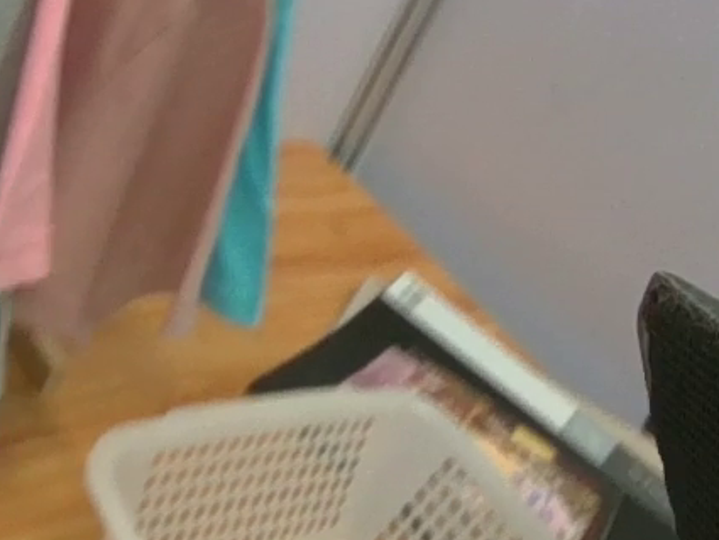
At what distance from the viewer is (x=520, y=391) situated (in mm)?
941

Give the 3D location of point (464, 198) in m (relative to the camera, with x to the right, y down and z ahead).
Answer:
(0.108, -0.077, 1.154)

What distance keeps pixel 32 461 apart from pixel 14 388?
64mm

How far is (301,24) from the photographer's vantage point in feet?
3.626

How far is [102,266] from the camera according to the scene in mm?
584

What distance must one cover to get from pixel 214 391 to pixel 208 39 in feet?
1.146

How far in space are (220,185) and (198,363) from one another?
11.90 inches

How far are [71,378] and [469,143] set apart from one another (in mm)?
548

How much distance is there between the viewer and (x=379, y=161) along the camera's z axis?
4.050 feet

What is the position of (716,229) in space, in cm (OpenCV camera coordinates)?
(31.0, -3.8, 97.0)

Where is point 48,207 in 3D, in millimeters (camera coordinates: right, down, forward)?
(-143, -29, 498)

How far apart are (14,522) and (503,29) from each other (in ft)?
2.324

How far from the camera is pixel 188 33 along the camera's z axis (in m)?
0.513

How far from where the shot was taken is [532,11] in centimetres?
108.7

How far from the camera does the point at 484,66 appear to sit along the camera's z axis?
3.707ft

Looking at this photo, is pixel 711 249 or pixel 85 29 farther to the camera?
pixel 711 249

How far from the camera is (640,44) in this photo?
1.011 meters

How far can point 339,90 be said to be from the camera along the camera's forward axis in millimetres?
1210

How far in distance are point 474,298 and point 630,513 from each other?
1.078ft
